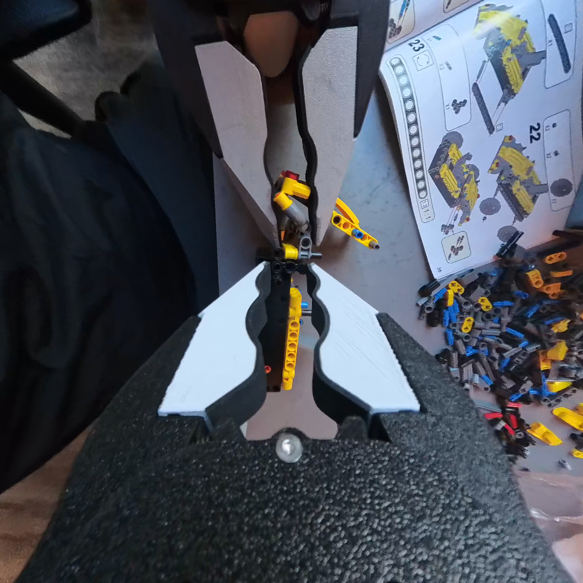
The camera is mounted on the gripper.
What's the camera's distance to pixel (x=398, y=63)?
Approx. 174 mm.
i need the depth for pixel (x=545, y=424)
Approx. 253 mm.
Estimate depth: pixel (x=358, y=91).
Approx. 113 mm.
